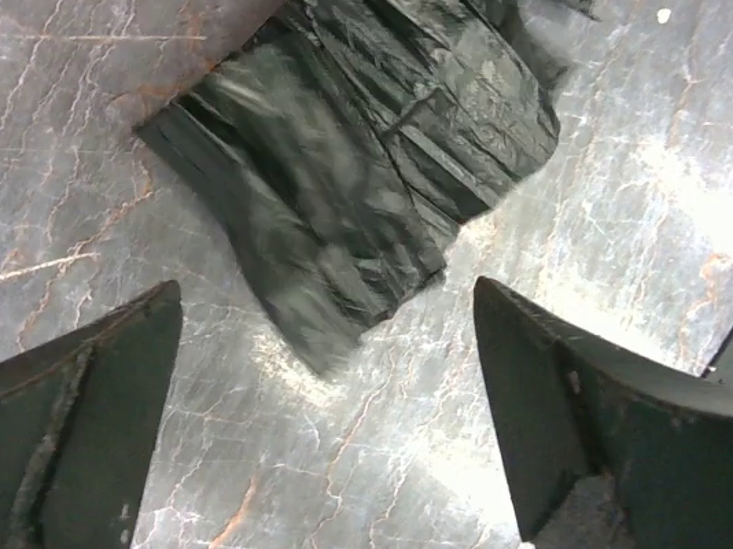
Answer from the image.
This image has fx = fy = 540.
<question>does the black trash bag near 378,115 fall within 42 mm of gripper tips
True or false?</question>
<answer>False.</answer>
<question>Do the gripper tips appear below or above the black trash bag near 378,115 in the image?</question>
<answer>Below.</answer>
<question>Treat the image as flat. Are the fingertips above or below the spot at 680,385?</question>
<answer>Above.</answer>
